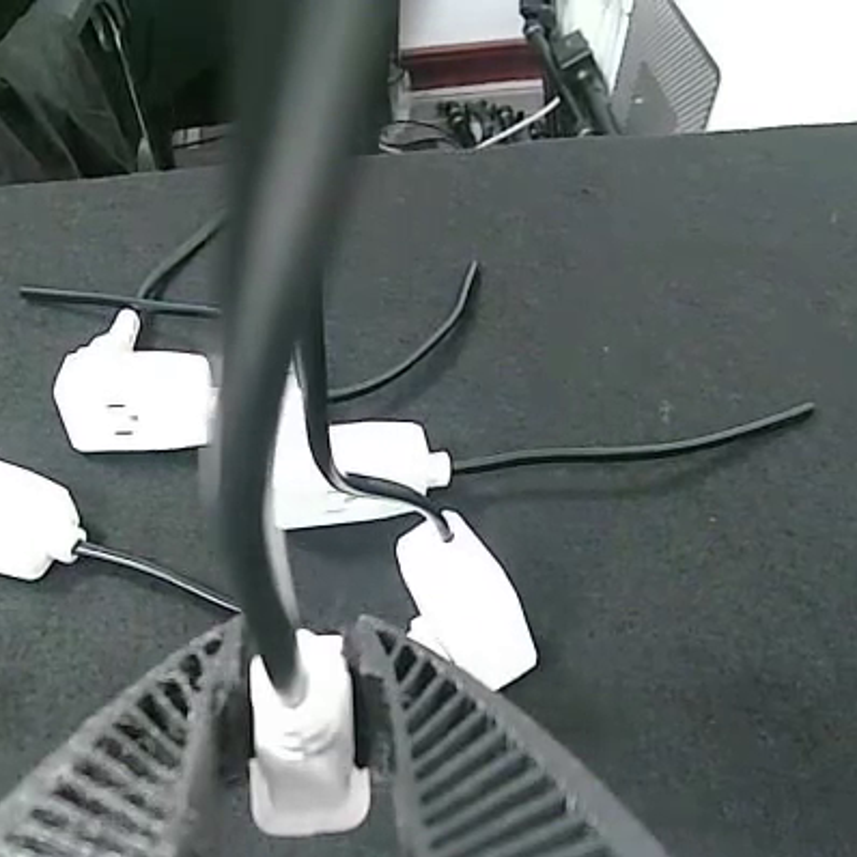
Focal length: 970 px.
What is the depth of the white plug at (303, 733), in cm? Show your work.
Real size ~ 1.2 cm
Edge pixels: (255, 733), (354, 733)
Apparent size = 354 - 255 = 99 px
Distance from the camera = focal length * real size / apparent size = 970 * 1.2 / 99 = 11.8 cm
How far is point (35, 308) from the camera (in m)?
0.346
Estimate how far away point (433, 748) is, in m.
0.109
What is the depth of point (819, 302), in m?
0.339
